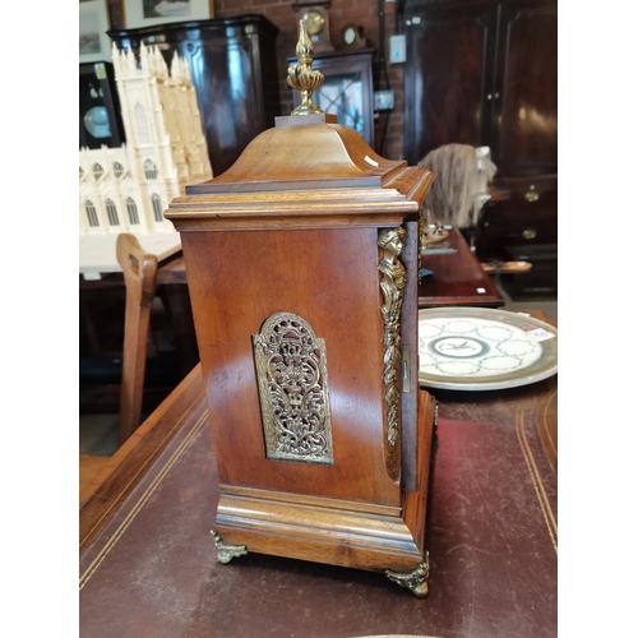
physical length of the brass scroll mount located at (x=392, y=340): 268 millimeters
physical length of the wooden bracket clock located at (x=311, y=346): 609 millimeters
